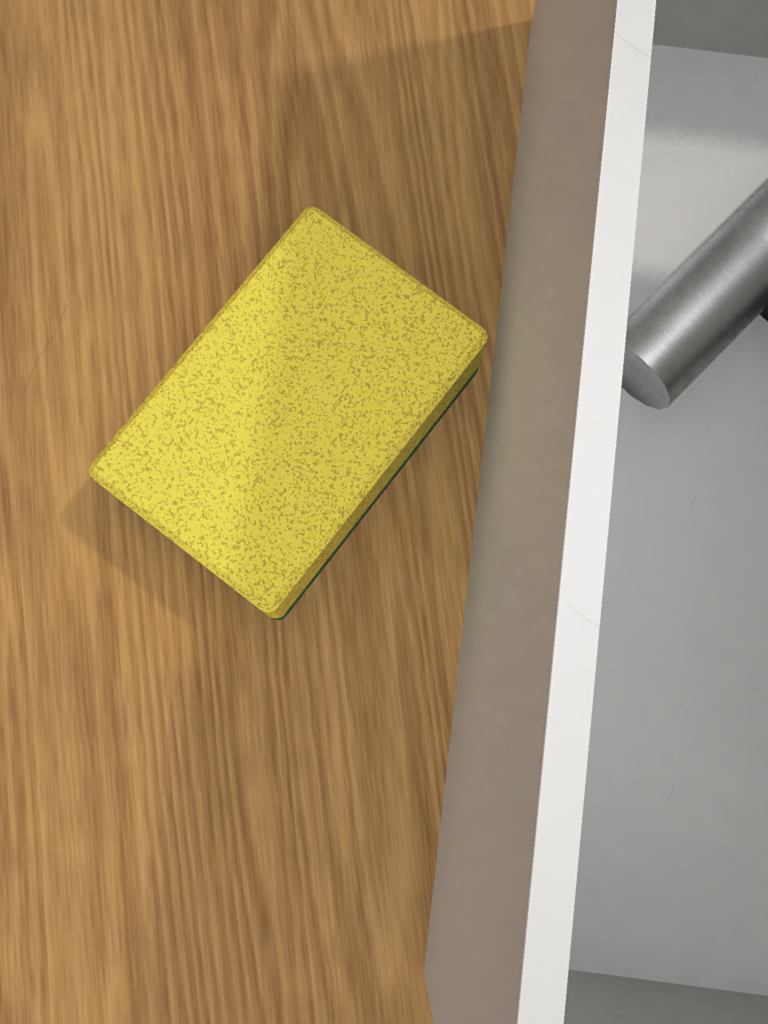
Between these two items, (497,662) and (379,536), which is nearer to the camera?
(497,662)

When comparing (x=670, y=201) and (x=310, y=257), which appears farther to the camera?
(x=670, y=201)

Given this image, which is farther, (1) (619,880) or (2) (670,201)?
(2) (670,201)

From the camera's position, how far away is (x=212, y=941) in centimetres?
29.6

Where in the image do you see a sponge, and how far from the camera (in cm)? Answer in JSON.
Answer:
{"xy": [292, 411], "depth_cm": 29.0}

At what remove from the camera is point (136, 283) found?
1.081ft

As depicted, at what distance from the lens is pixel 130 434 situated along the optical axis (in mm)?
288

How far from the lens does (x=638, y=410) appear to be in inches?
12.62

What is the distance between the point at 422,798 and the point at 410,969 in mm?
47

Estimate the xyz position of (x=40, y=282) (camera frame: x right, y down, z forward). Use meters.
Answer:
(-0.108, -0.072, 0.329)

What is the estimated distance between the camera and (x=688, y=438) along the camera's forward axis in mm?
319

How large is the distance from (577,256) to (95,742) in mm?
210

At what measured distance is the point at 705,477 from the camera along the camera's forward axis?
1.040 ft

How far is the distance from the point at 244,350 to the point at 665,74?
170 millimetres

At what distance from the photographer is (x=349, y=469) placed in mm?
287

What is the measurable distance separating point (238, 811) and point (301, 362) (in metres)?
0.130

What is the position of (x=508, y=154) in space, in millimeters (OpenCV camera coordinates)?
(40, -116, 338)

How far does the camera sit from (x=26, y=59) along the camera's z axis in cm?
34.3
